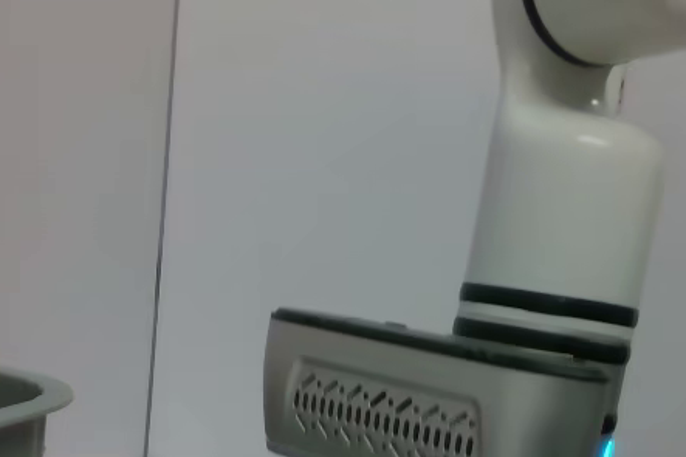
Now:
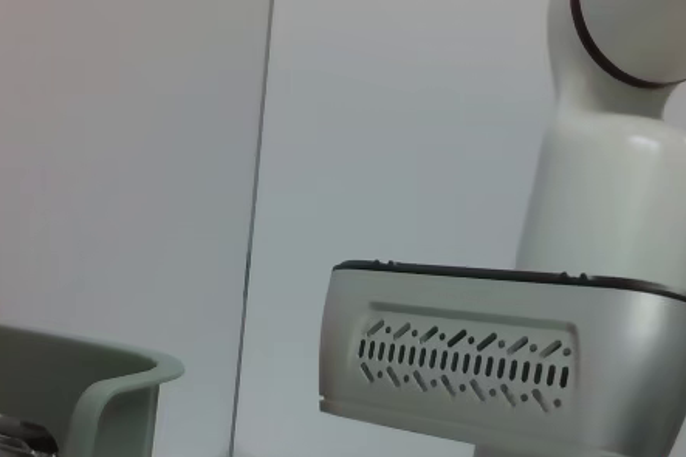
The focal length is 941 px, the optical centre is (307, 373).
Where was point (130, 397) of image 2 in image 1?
[9, 432]
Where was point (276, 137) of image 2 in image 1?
[183, 135]
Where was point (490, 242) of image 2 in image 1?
[402, 243]
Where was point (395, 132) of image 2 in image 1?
[305, 131]
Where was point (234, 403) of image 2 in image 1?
[146, 410]
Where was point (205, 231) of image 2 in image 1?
[110, 234]
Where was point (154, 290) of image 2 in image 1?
[56, 296]
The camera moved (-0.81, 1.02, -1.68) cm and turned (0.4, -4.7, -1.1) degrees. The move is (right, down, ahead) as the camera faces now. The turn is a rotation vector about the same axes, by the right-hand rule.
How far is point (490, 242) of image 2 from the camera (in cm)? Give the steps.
Match in image 1: (402, 243)
Lens distortion: small
With the camera's turn undone = (402, 243) rotated by (-0.4, 4.7, 1.1) degrees = (483, 251)
Disparity in y = 251 - 242 = 9 px, too small to triangulate
Depth ≈ 83.6 cm
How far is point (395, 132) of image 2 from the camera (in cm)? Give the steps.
Match in image 1: (305, 131)
Lens distortion: small
With the camera's turn undone = (305, 131) rotated by (-0.4, 4.7, 1.1) degrees = (387, 138)
Disparity in x = 387 - 395 = -8 px, too small to triangulate
Depth ≈ 85.2 cm
